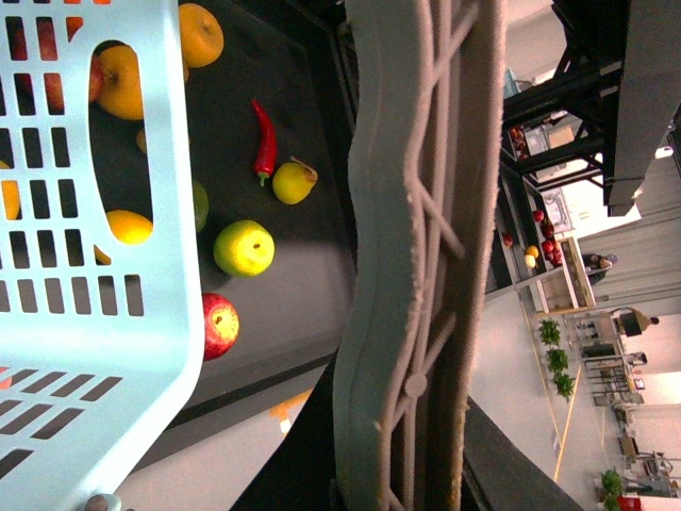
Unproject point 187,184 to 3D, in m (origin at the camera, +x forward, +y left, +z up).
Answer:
(0.229, 0.082, 0.041)

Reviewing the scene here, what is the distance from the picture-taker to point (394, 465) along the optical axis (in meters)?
0.07

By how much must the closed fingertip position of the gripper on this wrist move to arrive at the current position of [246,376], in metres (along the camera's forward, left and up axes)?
(0.489, 0.139, -0.141)

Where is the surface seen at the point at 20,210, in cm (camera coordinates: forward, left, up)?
(27.0, 20.5, 3.2)

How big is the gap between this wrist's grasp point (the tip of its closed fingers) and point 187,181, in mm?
168

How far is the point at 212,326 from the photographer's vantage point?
0.49 metres

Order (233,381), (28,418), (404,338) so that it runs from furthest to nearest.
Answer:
1. (233,381)
2. (28,418)
3. (404,338)

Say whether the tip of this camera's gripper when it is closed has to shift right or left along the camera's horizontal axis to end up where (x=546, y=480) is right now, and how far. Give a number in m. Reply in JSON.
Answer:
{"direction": "right", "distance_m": 0.022}

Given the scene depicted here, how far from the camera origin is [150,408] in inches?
8.08

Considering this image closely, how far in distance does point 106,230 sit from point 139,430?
0.383 ft

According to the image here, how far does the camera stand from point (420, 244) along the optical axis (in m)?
0.06

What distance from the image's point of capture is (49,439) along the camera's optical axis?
7.28 inches

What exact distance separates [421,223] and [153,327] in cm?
21.5

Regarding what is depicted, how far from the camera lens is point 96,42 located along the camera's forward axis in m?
0.22

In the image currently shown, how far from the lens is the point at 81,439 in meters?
0.18

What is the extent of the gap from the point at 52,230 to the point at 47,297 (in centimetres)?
4.7

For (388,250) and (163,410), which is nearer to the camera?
(388,250)

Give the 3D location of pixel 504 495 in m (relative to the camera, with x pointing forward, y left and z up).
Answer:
(0.063, -0.025, -0.035)

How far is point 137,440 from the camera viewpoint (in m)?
0.19

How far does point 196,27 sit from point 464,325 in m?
0.67

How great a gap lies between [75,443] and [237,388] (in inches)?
15.96

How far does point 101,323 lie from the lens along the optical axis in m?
0.25

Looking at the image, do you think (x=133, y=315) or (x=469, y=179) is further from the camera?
(x=133, y=315)

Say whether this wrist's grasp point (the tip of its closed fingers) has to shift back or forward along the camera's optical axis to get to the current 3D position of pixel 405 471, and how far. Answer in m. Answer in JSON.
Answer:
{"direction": "back", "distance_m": 0.037}

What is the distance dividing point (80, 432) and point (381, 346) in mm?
186

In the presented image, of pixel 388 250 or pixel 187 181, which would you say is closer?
pixel 388 250

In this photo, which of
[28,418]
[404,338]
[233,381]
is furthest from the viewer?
[233,381]
